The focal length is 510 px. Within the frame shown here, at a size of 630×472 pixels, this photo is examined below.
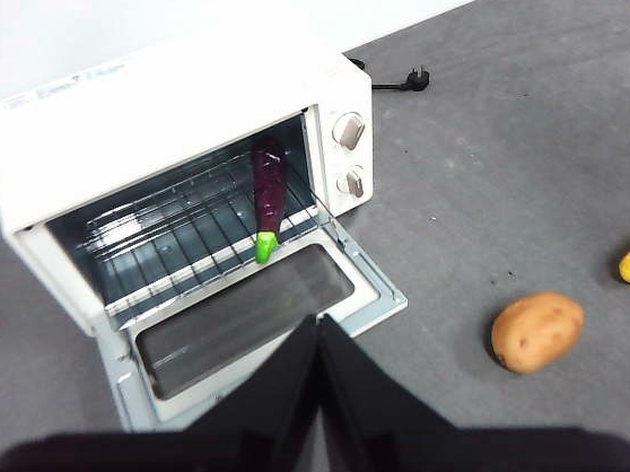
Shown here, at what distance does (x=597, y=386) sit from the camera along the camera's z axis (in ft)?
1.615

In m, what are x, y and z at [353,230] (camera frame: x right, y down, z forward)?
(0.049, -0.006, 0.645)

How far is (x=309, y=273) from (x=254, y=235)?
8.0 cm

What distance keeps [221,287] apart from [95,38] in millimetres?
410

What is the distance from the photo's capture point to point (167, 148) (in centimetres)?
46.2

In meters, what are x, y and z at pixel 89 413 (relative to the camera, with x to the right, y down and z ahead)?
(-0.228, 0.180, 0.526)

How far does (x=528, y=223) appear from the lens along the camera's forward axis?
626 millimetres

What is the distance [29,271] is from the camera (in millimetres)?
656

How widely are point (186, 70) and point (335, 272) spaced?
279 mm

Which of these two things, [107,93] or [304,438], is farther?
[107,93]

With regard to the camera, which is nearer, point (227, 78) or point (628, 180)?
point (227, 78)

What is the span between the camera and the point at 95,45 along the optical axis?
0.713m

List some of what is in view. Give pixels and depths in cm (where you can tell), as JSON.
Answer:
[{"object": "wire rack", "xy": [174, 245]}, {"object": "oven", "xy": [174, 114], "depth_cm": 49.3}, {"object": "eggplant", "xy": [268, 197], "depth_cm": 53.9}, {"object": "table", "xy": [490, 182], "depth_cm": 67.5}]

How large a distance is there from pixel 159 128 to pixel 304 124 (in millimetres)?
139

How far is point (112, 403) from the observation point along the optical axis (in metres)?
0.530

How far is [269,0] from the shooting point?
0.788m

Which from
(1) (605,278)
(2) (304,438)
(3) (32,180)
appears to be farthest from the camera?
(1) (605,278)

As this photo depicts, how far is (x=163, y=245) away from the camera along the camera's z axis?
61.2 cm
